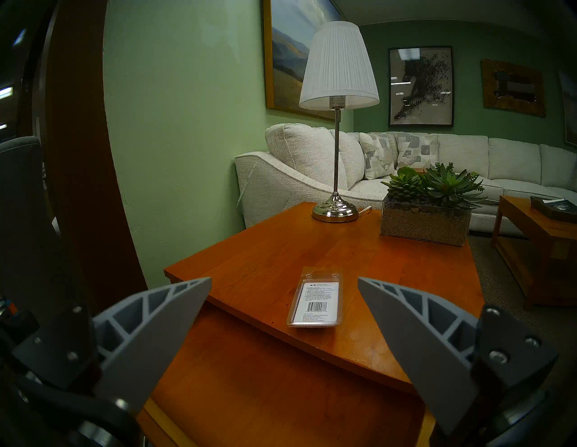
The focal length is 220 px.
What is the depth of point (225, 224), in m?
1.098
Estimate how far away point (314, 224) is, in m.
0.658
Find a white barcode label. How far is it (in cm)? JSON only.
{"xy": [317, 308], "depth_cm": 29.7}
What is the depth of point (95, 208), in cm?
57.2
